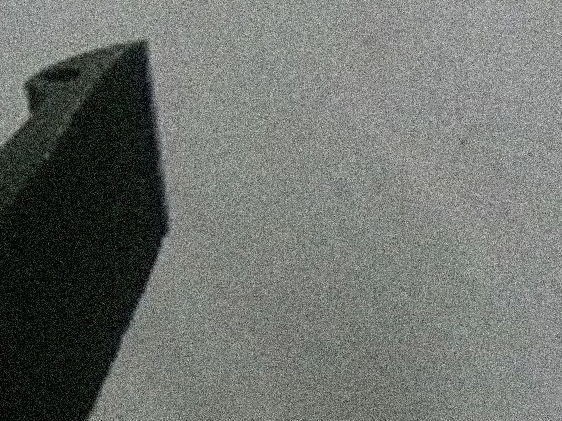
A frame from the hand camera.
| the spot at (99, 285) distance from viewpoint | 10 centimeters. |
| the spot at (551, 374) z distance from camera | 17 centimeters. |
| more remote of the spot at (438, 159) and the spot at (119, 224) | The spot at (438, 159). |
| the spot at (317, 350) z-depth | 17 centimeters. |
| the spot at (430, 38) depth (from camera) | 18 centimeters. |
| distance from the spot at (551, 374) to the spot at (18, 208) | 12 centimeters. |
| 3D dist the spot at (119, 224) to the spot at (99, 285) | 1 centimeter. |
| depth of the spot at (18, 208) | 8 centimeters. |
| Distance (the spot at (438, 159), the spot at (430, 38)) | 3 centimeters. |
